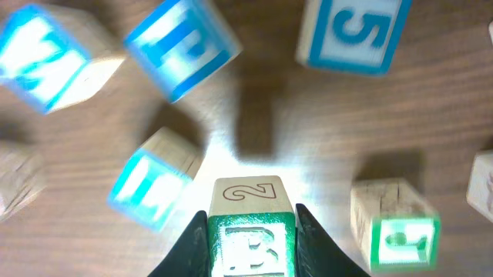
Suppose the robot wants the blue T-like block located at (151, 183) dead centre in its view. Should it rotate the camera left or right?

left

If a tool sweeps the cube located at (252, 221) leftward in the camera image, does the cube located at (252, 221) get closer to the blue T-like block located at (151, 183)?

yes

